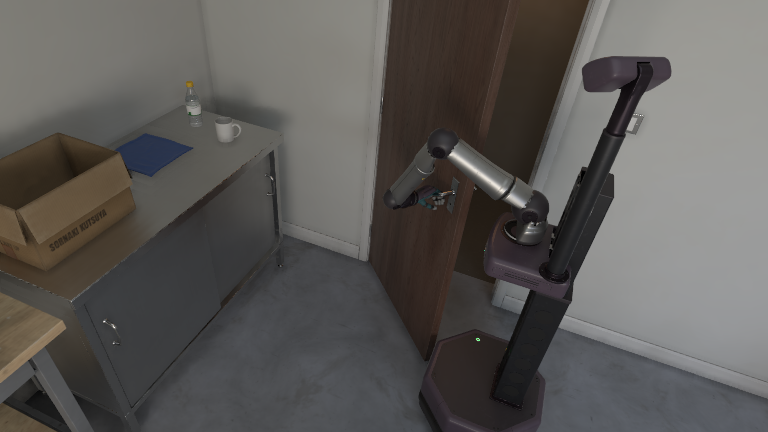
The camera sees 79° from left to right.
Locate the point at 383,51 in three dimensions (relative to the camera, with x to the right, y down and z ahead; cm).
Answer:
(-0.2, -74.6, 212.3)

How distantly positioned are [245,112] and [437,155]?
5.173 ft

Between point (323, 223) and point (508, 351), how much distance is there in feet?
4.69

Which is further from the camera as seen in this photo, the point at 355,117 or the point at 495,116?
the point at 495,116

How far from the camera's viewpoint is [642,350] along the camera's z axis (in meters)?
2.51

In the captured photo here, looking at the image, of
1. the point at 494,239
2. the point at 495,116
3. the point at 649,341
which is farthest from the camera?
the point at 495,116

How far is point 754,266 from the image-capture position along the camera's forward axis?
205.3 centimetres

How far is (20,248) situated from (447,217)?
1446 millimetres

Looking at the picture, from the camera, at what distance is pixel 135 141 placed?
2103 mm

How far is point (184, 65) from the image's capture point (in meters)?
2.37

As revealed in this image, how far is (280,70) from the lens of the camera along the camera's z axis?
2.39 meters

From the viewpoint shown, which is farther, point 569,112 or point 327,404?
point 327,404

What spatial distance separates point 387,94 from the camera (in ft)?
7.26

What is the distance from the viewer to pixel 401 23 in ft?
6.41

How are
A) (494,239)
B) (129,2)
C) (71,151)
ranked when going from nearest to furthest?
(494,239) < (71,151) < (129,2)

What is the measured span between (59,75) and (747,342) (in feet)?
10.64

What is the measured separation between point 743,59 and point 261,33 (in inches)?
79.58

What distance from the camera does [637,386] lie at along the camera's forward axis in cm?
238.0

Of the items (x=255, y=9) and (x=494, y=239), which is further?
(x=255, y=9)

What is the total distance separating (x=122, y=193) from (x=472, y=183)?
1.25m

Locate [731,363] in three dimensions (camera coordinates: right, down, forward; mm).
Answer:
(1759, 747, 2370)

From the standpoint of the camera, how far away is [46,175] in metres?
1.67

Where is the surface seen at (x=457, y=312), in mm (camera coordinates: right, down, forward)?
(418, 549, 2664)
